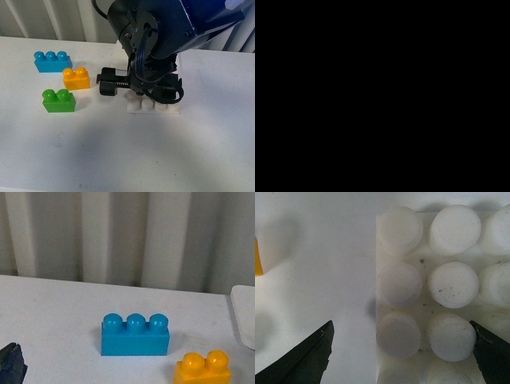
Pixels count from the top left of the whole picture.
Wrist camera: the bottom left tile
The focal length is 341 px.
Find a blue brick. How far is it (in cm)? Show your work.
Location: (134, 334)
Edge pixels: (101, 334), (169, 334)
Apparent size = 169 - 101 = 68 px
Physical size ~ 9.6 cm
Distance = focal length * physical size / apparent size = 341 * 9.6 / 68 = 48.1 cm
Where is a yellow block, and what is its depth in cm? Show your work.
Location: (200, 374)
Edge pixels: (173, 377), (229, 370)
Apparent size = sqrt((229 - 173)**2 + (377 - 370)**2) = 56 px
Physical size ~ 7.2 cm
Distance = focal length * physical size / apparent size = 341 * 7.2 / 56 = 43.8 cm
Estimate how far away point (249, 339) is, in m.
0.531
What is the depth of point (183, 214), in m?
0.617
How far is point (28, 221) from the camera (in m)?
0.633
